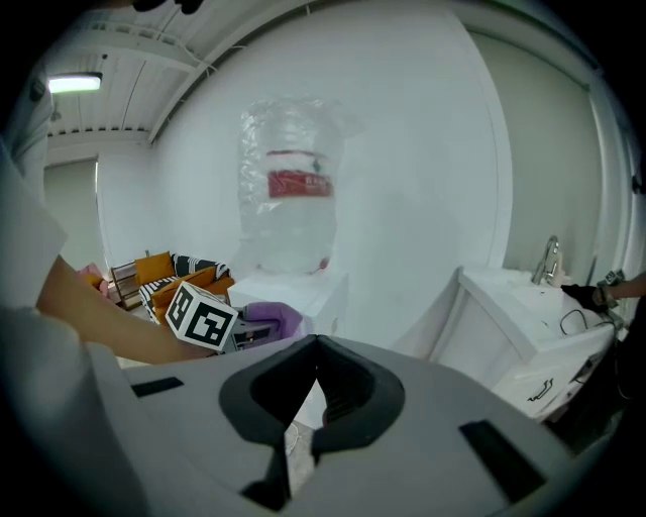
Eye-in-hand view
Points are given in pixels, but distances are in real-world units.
(1) Measure how far pixel (410,190) and pixel (262,194) are from each other.
Solution: ~58.4 cm
(2) Measure how far pixel (277,187) and pixel (321,173) are from each other.
Solution: ~10.5 cm
(3) Measure how far pixel (397,270) and pixel (453,346) are from each other.
Solution: ~49.2 cm
(4) please estimate depth for pixel (231,159)
Solution: ~89.9 cm
(5) the depth at pixel (277,187)?
Solution: ~28.7 cm
(6) How far back from the lens is pixel (321,173)?
Solution: ~31.5 cm
(7) Pixel (262,194) — depth?
Solution: ~29.5 cm
(8) Has pixel (453,346) got more than 100 cm of space between it and the camera?
Solution: Nope
